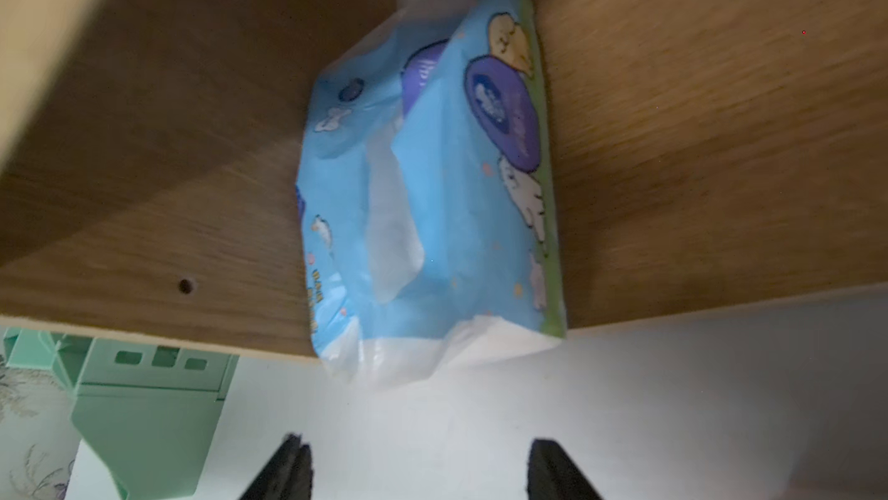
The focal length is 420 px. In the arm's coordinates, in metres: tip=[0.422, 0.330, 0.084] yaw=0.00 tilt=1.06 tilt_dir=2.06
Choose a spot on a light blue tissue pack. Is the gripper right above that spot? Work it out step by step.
Light blue tissue pack: at (431, 187)
Going straight down, the gripper lands at: (552, 450)
Offset right in the picture ≈ 0.003 m
Offset up in the picture ≈ 0.067 m
Picture right, in the arm's axes = (cos(yaw), sin(yaw)) = (cos(0.00), sin(0.00)) = (1.000, 0.000)
Picture up, in the arm's axes = (-sin(yaw), cos(yaw)) = (0.000, 1.000)
Move = offset right × picture right + offset up × picture up = 0.003 × (1.000, 0.000) + 0.067 × (0.000, 1.000) = (0.003, 0.067) m
Target = tip + move = (0.422, 0.330) + (0.003, 0.067) = (0.425, 0.397) m
Distance to move = √(0.003² + 0.067²) = 0.067 m
Lined up (within 0.02 m)? 0.067 ≥ 0.02, so no
